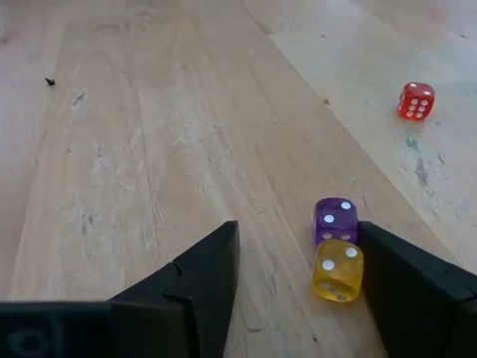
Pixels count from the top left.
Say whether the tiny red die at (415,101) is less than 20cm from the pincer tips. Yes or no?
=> Yes.
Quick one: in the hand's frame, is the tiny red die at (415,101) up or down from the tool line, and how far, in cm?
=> Up 3.7cm.
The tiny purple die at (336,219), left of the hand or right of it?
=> Right.
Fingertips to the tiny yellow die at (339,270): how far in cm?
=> 2.4cm.
